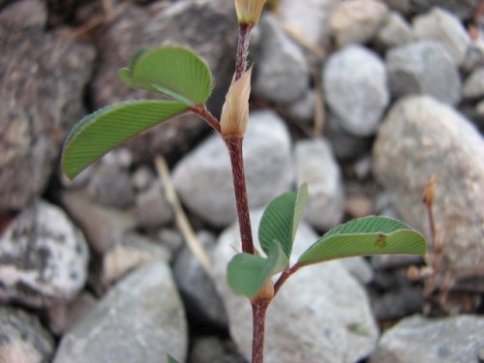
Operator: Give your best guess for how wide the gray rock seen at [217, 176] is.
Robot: 1.5cm
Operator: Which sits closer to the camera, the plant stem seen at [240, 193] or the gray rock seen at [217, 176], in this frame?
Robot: the plant stem
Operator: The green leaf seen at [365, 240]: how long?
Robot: 1.4cm
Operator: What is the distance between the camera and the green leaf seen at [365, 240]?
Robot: 9.0cm
